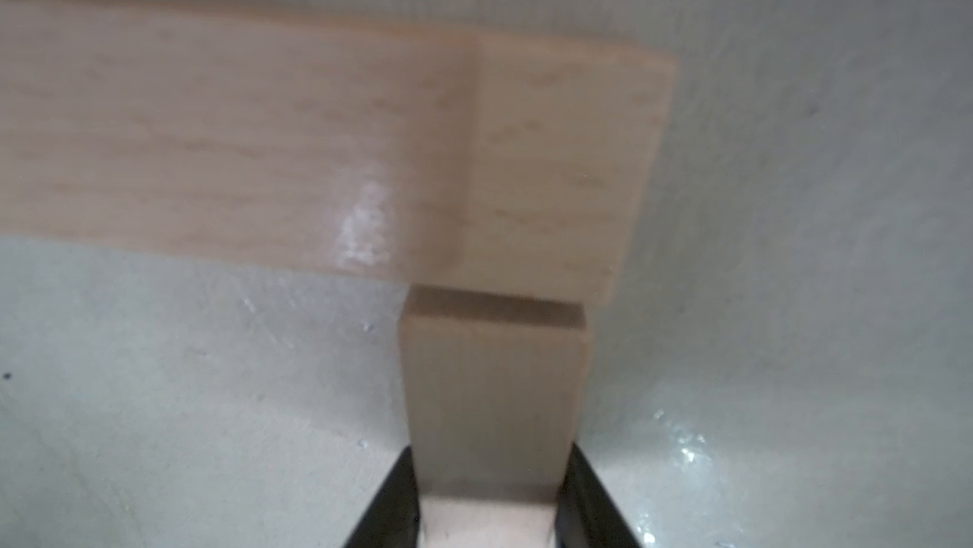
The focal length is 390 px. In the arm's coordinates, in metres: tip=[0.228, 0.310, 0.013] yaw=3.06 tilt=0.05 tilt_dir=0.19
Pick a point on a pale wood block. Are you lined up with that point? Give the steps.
Pale wood block: pixel (490, 503)
Going straight down, the gripper lands at: (492, 479)
Error right in the image ≈ 0.000 m
Error up in the image ≈ 0.007 m, ignoring height (the point only appears below the landing spot because of the viewpoint)
Image right, in the arm's axes = (cos(yaw), sin(yaw)) = (cos(3.06), sin(3.06)) = (-0.997, 0.082)
Image up, in the arm's axes = (-sin(yaw), cos(yaw)) = (-0.082, -0.997)
Move = error right × image right + error up × image up = 0.000 × (-0.997, 0.082) + 0.007 × (-0.082, -0.997) = (-0.001, -0.007) m
Goal = tip + move = (0.228, 0.310) + (-0.001, -0.007) = (0.227, 0.303) m
Length of the move = √((-0.001)² + (-0.007)²) = 0.007 m
Lined up (within 0.02 m)? 0.007 < 0.02, so yes
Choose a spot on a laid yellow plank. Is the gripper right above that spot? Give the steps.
Laid yellow plank: pixel (406, 152)
Going straight down, the gripper lands at: (492, 479)
Error right in the image ≈ -0.009 m
Error up in the image ≈ 0.077 m
Image right, in the arm's axes = (cos(yaw), sin(yaw)) = (cos(3.06), sin(3.06)) = (-0.997, 0.082)
Image up, in the arm's axes = (-sin(yaw), cos(yaw)) = (-0.082, -0.997)
Move = error right × image right + error up × image up = -0.009 × (-0.997, 0.082) + 0.077 × (-0.082, -0.997) = (0.003, -0.078) m
Goal = tip + move = (0.228, 0.310) + (0.003, -0.078) = (0.231, 0.232) m
Length of the move = √(0.003² + (-0.078)²) = 0.078 m
Lined up (within 0.02 m)? 0.078 ≥ 0.02, so no
